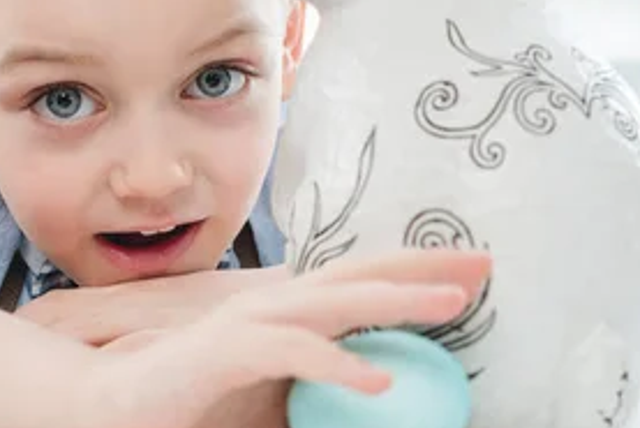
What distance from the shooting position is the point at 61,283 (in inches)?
42.4

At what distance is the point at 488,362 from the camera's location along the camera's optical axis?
0.67 metres

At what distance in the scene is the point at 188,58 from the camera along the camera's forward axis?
86 cm

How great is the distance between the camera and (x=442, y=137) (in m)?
0.67

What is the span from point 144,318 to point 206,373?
0.59 ft

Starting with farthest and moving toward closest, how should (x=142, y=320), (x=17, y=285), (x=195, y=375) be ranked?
(x=17, y=285)
(x=142, y=320)
(x=195, y=375)

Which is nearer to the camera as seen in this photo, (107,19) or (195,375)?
(195,375)

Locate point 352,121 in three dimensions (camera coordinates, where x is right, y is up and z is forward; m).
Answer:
(0.01, 0.04, 0.68)

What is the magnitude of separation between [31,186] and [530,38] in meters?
0.32

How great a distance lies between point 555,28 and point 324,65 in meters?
0.09

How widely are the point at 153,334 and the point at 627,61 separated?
4.46ft

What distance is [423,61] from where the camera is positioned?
0.69 meters

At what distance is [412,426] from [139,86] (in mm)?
283

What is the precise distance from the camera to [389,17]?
699mm

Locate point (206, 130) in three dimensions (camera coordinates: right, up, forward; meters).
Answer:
(-0.06, 0.04, 0.89)

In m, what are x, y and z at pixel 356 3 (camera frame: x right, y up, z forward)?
(0.02, 0.09, 0.72)

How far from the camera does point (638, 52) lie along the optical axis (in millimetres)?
2017

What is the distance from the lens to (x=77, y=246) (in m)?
0.93

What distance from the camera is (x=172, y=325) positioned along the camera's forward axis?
0.80 m

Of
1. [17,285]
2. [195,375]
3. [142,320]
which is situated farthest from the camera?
[17,285]

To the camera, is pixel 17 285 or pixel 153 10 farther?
pixel 17 285

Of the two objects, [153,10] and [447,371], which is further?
[153,10]

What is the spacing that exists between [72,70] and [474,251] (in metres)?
0.28
